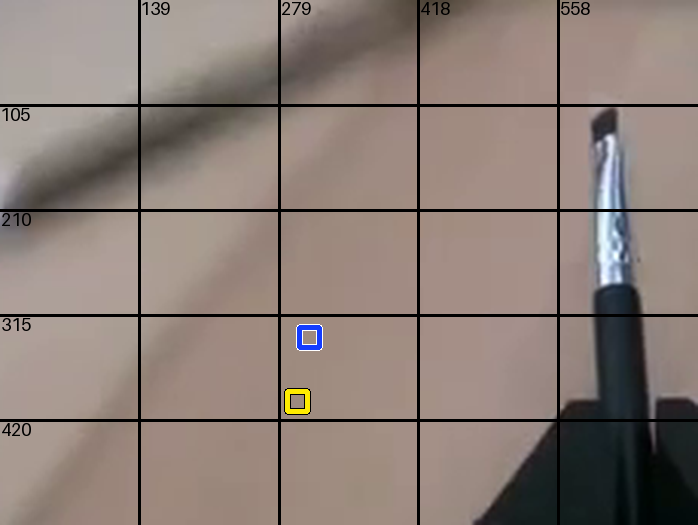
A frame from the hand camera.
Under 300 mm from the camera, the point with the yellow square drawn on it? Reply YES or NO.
YES
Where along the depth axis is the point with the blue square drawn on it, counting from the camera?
Roughly 156 mm from the viewpoint.
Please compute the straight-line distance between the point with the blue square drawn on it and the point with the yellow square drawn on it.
Estimated: 12 mm.
